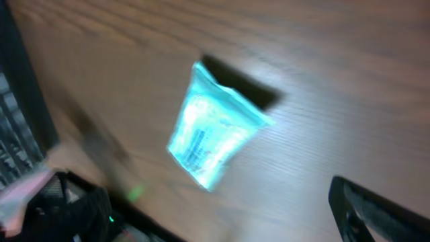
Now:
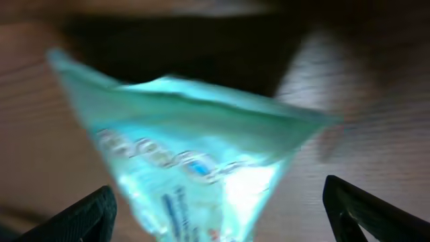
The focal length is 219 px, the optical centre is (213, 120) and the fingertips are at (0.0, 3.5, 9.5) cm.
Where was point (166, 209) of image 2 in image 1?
[193, 137]
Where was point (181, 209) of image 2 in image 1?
[199, 138]
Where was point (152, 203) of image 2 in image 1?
[189, 133]
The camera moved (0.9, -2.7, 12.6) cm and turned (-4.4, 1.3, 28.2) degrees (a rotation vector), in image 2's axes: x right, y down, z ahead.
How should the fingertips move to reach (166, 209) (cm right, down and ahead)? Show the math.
In image 1: (193, 137)
Lens distortion: small
Corrected for the turn = (193, 137) rotated by (4.4, -1.3, -28.2) degrees = (195, 129)
Disparity in y = 129 - 209 = -80 px
Pixels from centre = 129 - 120 = 9 px
Depth = (focal length * move down - pixels from centre * move ahead) / disparity = (219 * (-2.7) - 9 * 12.6) / (-80) = (-591.3 - 113.4) / (-80) = -704.7 / (-80) = 8.8 cm
Right of the camera = (x - centre x) * depth / focal length = (166 - 213) * 8.8 / 219 = -1.9 cm
Down from the camera = (y - centre y) * depth / focal length = (209 - 120) * 8.8 / 219 = 3.6 cm
From the fingertips = (right, down, depth) - fingertips = (-1.9, 3.6, 8.8) - (0.0, 3.5, 9.5) = (-1.9, 0.1, -0.7) cm
Would the fingertips close on that exact spot? yes
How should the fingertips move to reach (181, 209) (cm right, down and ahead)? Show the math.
In image 1: (199, 138)
Lens distortion: small
Corrected for the turn = (199, 138) rotated by (4.4, -1.3, -28.2) degrees = (200, 127)
Disparity in y = 127 - 209 = -82 px
Pixels from centre = 127 - 120 = 7 px
Depth = (focal length * move down - pixels from centre * move ahead) / disparity = (219 * (-2.7) - 7 * 12.6) / (-82) = (-591.3 - 88.2) / (-82) = -679.5 / (-82) = 8.3 cm
Right of the camera = (x - centre x) * depth / focal length = (181 - 213) * 8.3 / 219 = -1.2 cm
Down from the camera = (y - centre y) * depth / focal length = (209 - 120) * 8.3 / 219 = 3.4 cm
From the fingertips = (right, down, depth) - fingertips = (-1.2, 3.4, 8.3) - (0.0, 3.5, 9.5) = (-1.2, -0.1, -1.2) cm
Would the fingertips close on that exact spot? yes
